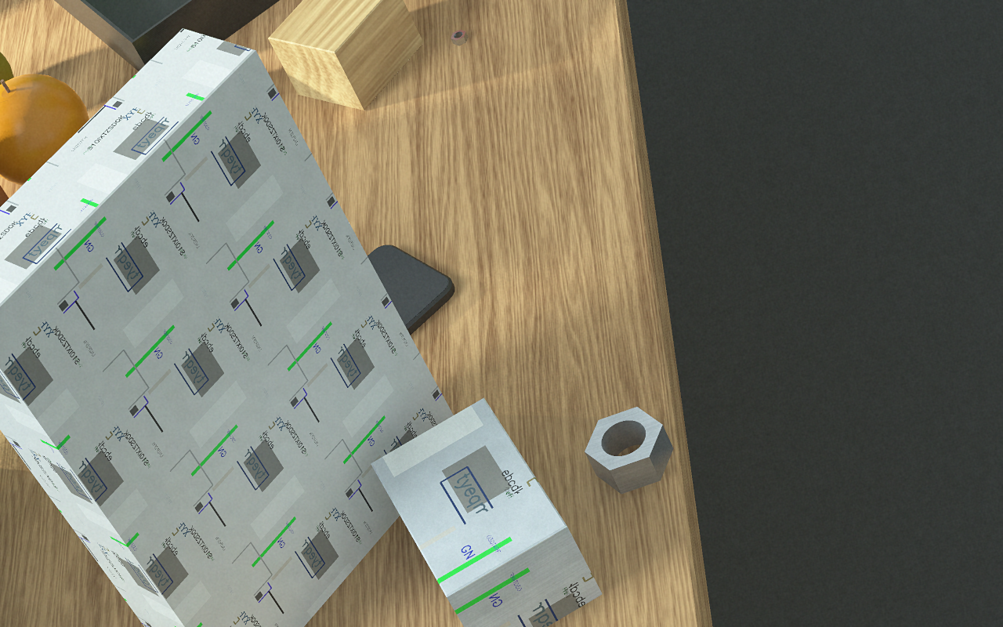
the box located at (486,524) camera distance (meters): 1.26
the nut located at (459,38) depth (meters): 1.65
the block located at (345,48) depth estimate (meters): 1.61
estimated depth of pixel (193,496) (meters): 1.25
